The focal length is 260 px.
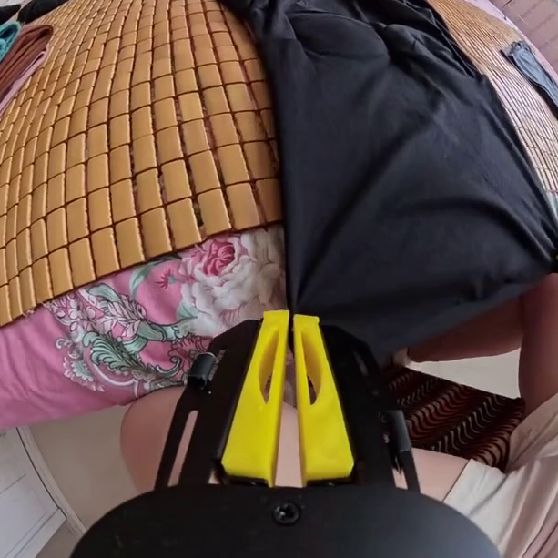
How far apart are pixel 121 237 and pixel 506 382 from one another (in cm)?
160.5

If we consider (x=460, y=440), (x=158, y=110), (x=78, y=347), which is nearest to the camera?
(x=78, y=347)

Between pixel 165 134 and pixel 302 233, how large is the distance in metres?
0.18

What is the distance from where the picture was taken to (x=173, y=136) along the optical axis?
9.32 inches

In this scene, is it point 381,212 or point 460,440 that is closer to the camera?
point 381,212

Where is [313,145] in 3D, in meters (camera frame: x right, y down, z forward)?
(0.033, -0.136, 0.242)

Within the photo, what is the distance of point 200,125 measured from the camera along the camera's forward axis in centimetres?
24.1

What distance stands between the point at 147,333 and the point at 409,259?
26.5cm

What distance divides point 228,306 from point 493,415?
1.650ft

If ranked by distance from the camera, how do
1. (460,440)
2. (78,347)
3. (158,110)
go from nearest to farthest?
(78,347) → (158,110) → (460,440)

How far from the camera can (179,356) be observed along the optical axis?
0.728 ft

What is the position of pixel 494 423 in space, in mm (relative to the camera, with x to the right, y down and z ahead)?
(386, 247, 305)

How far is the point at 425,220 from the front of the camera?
24.9 centimetres

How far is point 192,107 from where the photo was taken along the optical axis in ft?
0.80

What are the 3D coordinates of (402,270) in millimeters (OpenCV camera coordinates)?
(124, -10, 239)

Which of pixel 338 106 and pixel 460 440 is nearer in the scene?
pixel 338 106

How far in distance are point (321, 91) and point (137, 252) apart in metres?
0.26

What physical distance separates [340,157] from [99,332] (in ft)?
0.96

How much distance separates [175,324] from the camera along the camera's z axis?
8.58 inches

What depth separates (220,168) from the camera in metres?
0.23

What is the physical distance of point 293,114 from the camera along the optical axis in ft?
0.79

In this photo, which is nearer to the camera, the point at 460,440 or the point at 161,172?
the point at 161,172

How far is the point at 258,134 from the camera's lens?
0.25 metres
